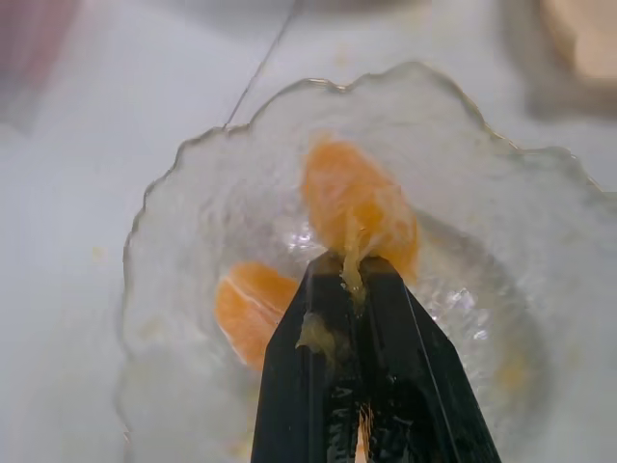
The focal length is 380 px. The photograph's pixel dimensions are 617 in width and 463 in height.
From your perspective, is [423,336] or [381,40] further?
[381,40]

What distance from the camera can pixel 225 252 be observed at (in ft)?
0.639

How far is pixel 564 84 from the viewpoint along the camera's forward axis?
6.72 inches

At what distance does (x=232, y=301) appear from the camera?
0.155m

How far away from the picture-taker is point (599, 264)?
0.151 meters

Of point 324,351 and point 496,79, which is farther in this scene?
point 496,79

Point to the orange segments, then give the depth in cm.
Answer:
[359, 208], 9.4 cm

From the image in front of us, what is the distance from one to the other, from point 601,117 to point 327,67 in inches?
5.33

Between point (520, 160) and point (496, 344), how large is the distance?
8.2 centimetres

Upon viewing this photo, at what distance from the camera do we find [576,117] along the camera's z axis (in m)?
0.166

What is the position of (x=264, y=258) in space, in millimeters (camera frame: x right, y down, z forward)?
(-22, 13, 192)

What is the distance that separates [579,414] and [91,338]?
0.238 m

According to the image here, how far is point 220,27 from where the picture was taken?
249 millimetres

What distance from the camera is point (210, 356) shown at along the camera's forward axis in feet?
0.589

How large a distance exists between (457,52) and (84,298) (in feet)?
0.815

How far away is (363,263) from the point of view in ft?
0.276

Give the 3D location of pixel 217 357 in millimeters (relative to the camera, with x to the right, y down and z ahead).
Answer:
(-42, 59, 178)

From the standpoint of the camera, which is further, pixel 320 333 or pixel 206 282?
pixel 206 282
